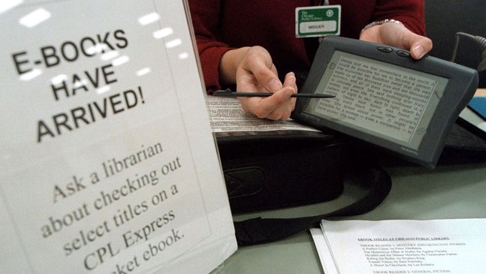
Work out how long the handheld e-book reader is. (in inches) Number only.
Answer:
8
Between the handheld e-book reader located at (386,96) and the green and white badge located at (317,21), how far is it, in inches? Number only.
Answer:
13
Tell me how long the green and white badge located at (317,21) is, end to end. (in inches) Number only.
Answer:
3
What's the depth of the handheld e-book reader in this frame, in inches? Number only.
Answer:
28
